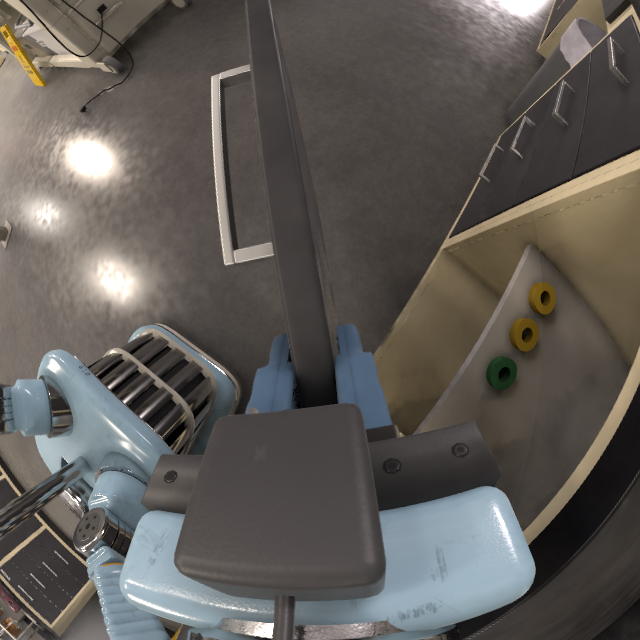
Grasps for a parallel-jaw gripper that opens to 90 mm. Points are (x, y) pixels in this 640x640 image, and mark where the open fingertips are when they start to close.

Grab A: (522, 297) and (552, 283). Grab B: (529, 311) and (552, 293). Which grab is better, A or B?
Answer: B

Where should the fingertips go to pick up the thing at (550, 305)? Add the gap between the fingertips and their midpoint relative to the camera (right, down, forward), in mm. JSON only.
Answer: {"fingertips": [[539, 276], [539, 319]], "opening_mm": 81, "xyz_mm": [415, -41, 423]}

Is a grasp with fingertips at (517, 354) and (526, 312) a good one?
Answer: Yes

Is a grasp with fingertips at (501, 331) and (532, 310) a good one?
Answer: No

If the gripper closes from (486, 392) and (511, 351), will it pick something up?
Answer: Yes

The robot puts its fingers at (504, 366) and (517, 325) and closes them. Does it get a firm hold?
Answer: No

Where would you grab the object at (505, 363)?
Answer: [[490, 391], [509, 352]]

